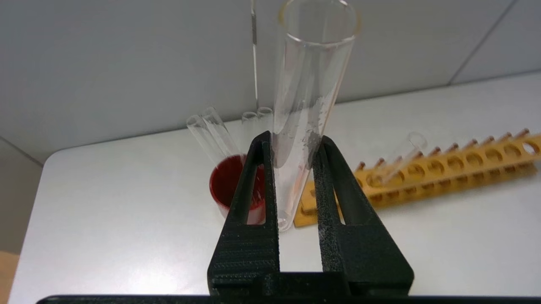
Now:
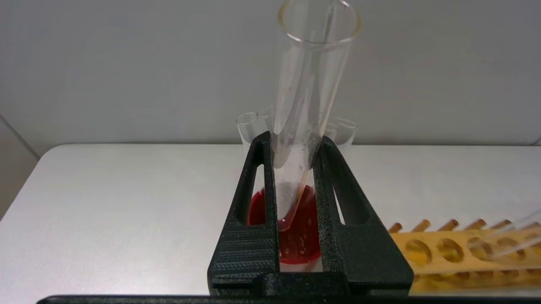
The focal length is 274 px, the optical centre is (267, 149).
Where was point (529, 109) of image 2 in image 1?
[436, 58]
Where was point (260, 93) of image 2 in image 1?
[211, 83]
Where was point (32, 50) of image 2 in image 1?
[14, 83]
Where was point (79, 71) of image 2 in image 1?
[57, 92]
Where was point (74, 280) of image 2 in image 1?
[99, 250]
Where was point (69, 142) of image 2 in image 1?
[63, 147]
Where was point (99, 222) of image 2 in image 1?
[105, 207]
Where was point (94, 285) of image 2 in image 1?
[114, 250]
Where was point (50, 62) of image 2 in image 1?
[31, 90]
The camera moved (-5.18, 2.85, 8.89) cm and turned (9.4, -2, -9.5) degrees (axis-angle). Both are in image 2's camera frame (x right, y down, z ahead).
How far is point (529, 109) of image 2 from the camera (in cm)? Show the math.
Match in image 1: (436, 58)
Lens distortion: small
Corrected for the turn = (436, 58) rotated by (-9.4, 2, 9.5) degrees = (453, 133)
Disparity in x = 453 - 529 = -76 px
Pixels from centre = 453 - 267 = 186 px
Depth = (focal length * move right - pixels from centre * move ahead) / disparity = (274 * (-5.18) - 186 * 8.89) / (-76) = (-1419.32 - 1653.54) / (-76) = -3072.86 / (-76) = 40.4 cm
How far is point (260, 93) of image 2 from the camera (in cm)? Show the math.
Match in image 1: (211, 83)
Lens distortion: small
Corrected for the turn = (211, 83) rotated by (-9.4, 2, 9.5) degrees = (230, 122)
Disparity in x = 230 - 260 = -30 px
Pixels from centre = 230 - 267 = -37 px
Depth = (focal length * move right - pixels from centre * move ahead) / disparity = (274 * (-5.18) - (-37) * 8.89) / (-30) = (-1419.32 - (-328.93)) / (-30) = -1090.39 / (-30) = 36.3 cm
